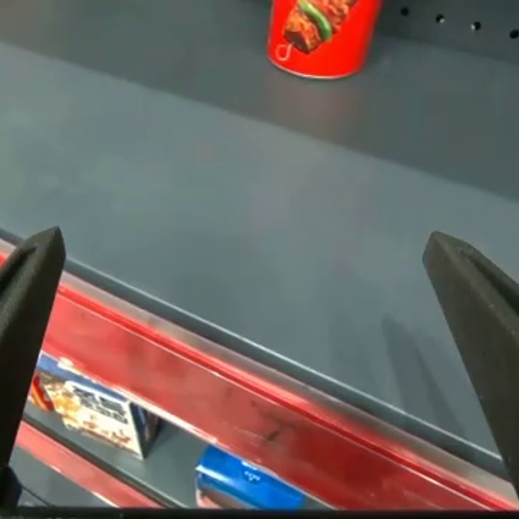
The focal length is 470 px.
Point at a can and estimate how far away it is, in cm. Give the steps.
Location: (320, 35)
Edge pixels: (268, 39), (369, 39)
Apparent size = 369 - 268 = 101 px
Real size ≈ 5.4 cm
Distance from the camera = focal length · real size / apparent size = 470 · 5.4 / 101 = 25.1 cm
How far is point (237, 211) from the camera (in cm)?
19.7
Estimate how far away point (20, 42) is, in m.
0.278
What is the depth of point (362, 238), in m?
0.188
